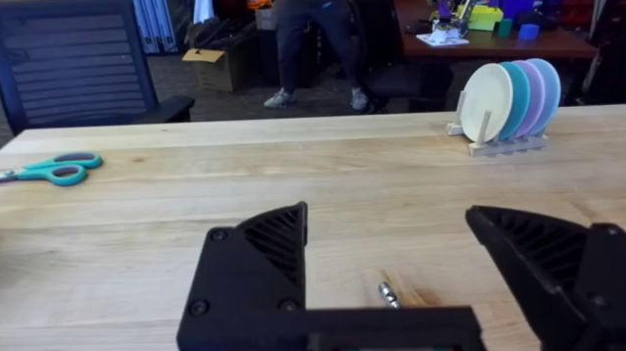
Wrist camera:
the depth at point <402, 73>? 189.6 centimetres
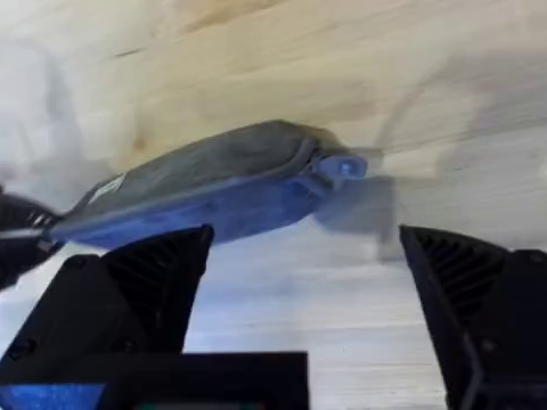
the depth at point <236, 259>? 39.5 centimetres
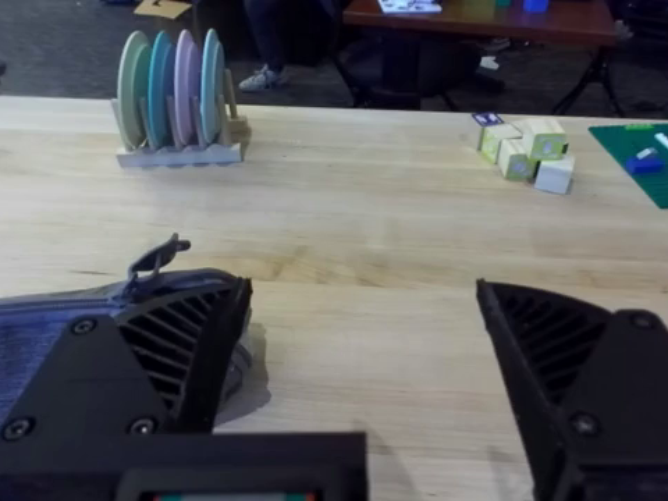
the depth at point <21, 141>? 59.1 centimetres
